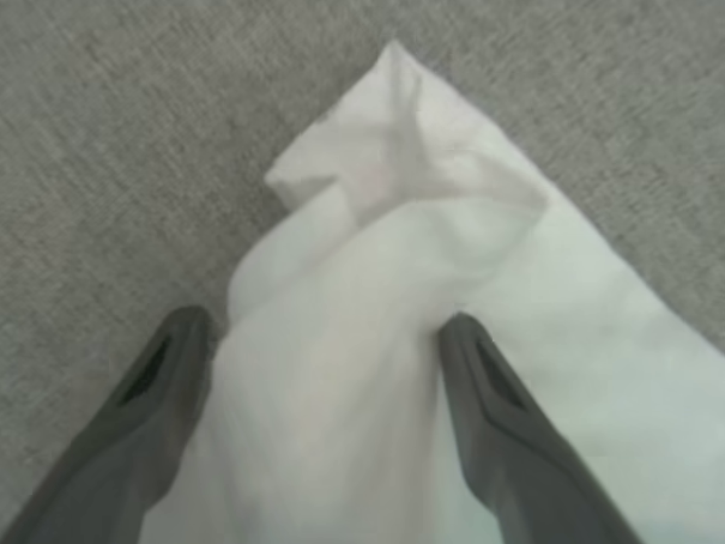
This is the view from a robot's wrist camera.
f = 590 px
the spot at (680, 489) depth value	0.108 m.
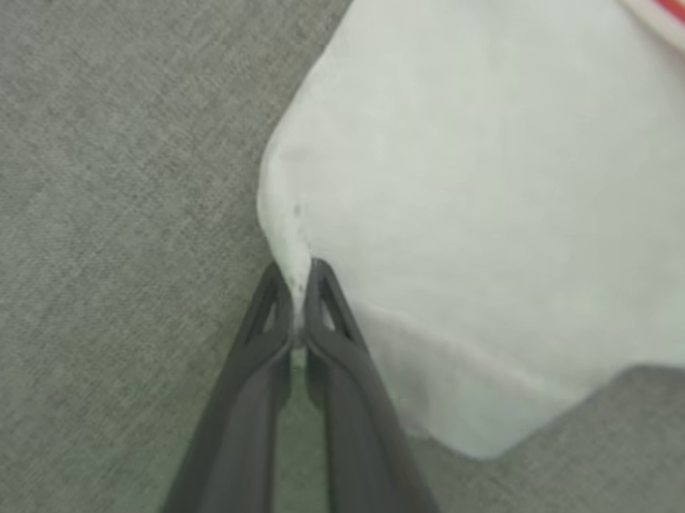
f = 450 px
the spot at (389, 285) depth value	0.108 m.
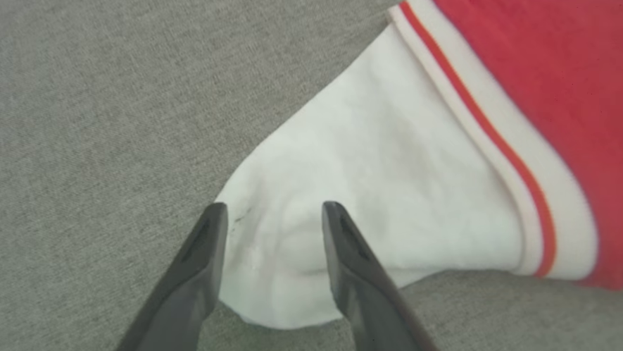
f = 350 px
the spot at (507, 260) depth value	0.121 m.
